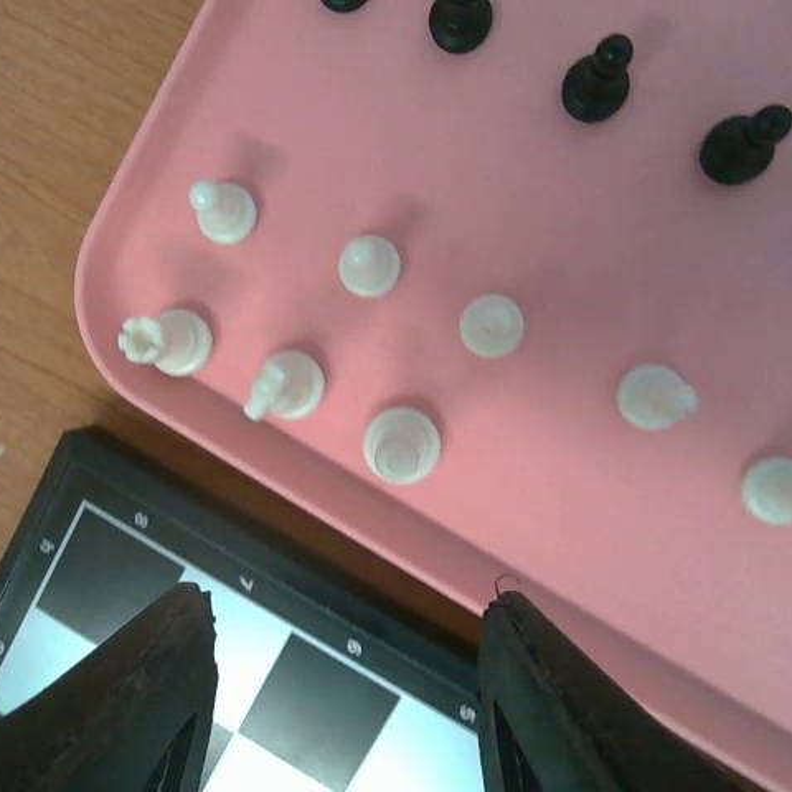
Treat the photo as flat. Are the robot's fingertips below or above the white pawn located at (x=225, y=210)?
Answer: below
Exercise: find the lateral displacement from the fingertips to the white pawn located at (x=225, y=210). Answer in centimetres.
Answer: left by 3.4
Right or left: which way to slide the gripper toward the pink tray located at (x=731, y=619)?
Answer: right
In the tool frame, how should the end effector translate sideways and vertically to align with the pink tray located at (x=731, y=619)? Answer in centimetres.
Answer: right by 9.4; down by 4.8
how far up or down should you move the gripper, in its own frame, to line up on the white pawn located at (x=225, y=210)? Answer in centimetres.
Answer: up by 4.3
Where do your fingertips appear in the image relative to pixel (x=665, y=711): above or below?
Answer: above
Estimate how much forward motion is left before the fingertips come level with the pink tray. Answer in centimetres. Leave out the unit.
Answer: 5.0
